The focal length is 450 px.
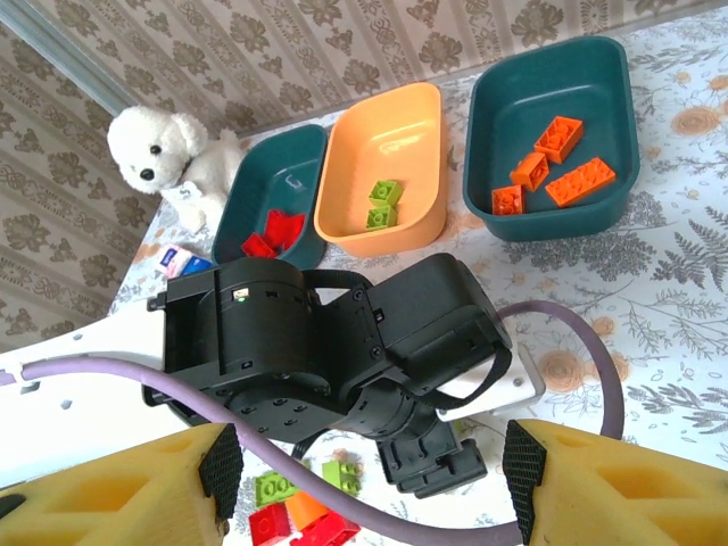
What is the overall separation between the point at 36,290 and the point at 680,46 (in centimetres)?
101.6

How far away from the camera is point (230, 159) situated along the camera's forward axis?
0.740 metres

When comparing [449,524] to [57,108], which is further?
[57,108]

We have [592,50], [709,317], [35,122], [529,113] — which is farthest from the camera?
[35,122]

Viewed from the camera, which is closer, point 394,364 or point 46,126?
point 394,364

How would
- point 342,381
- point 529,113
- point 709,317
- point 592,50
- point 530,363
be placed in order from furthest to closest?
point 529,113 → point 592,50 → point 709,317 → point 530,363 → point 342,381

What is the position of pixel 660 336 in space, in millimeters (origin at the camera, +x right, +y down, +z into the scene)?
(253, 55, 379)

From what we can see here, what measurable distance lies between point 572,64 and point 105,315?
0.894 meters

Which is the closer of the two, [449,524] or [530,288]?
[449,524]

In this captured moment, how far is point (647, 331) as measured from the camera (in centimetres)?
38.5

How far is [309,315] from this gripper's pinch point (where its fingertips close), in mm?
126

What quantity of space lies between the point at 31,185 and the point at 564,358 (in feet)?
2.875

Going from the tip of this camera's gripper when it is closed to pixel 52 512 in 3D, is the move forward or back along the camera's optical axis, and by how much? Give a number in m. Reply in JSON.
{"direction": "back", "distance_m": 0.035}

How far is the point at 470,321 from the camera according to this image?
21.7cm

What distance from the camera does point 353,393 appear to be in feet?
0.750

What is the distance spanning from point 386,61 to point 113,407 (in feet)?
2.230

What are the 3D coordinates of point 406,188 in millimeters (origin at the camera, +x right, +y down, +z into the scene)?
(53, -114, 599)

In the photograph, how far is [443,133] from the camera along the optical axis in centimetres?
55.3

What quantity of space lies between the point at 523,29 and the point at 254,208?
47.8cm

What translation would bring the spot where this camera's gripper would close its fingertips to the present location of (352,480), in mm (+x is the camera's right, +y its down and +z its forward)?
(-16, 166, 336)

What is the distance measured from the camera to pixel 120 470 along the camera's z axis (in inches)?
2.74

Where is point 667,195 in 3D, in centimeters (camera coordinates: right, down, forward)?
(29.8, -7.7, 43.6)

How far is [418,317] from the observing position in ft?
0.707

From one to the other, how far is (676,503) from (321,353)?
15.9 cm

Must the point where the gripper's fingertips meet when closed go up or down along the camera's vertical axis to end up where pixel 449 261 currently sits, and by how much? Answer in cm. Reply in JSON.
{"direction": "up", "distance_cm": 4.1}

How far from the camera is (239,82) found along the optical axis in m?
0.814

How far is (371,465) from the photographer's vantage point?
0.440m
